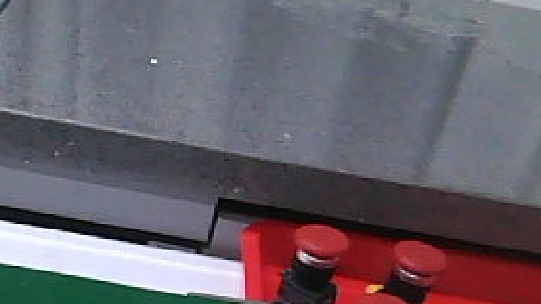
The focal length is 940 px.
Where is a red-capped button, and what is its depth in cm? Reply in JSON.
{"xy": [318, 239], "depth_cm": 63.6}
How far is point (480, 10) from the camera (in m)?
1.171
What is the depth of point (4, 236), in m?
0.730
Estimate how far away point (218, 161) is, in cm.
69.7
